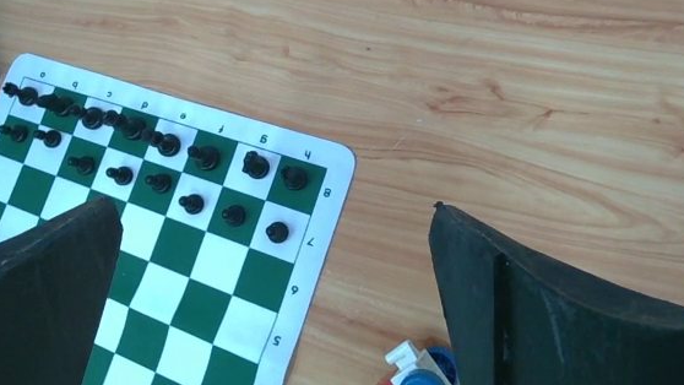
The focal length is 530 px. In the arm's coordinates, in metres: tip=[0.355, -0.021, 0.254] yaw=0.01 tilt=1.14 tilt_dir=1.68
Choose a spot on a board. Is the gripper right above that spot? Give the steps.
Board: pixel (210, 294)
Going straight down, the gripper lands at: (359, 255)
Error right in the image: about -0.112 m
Error up in the image: about -0.028 m
Image right, in the arm's axes = (cos(yaw), sin(yaw)) = (cos(0.01), sin(0.01)) = (1.000, 0.010)
Image up, in the arm's axes = (-sin(yaw), cos(yaw)) = (-0.010, 1.000)
Move = error right * image right + error up * image up = -0.112 * (1.000, 0.010) + (-0.028) * (-0.010, 1.000) = (-0.112, -0.029) m
Target = tip + move = (0.355, -0.021) + (-0.112, -0.029) = (0.243, -0.050) m
Distance to move = sqrt((-0.112)^2 + (-0.029)^2) = 0.116 m
Lined up (within 0.02 m)? 0.116 >= 0.02, so no
